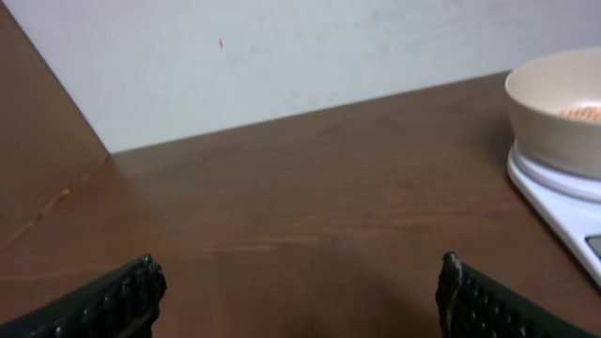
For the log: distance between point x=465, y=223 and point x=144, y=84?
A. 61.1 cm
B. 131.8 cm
A. 61.1 cm
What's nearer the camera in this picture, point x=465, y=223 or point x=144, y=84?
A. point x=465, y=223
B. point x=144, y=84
A. point x=465, y=223
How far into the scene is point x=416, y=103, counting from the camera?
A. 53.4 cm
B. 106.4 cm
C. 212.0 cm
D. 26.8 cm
A. 53.4 cm
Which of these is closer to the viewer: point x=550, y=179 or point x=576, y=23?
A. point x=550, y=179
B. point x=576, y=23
A. point x=550, y=179
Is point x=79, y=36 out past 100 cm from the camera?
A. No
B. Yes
A. No
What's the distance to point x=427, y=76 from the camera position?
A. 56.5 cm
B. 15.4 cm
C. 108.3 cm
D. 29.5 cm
A. 56.5 cm
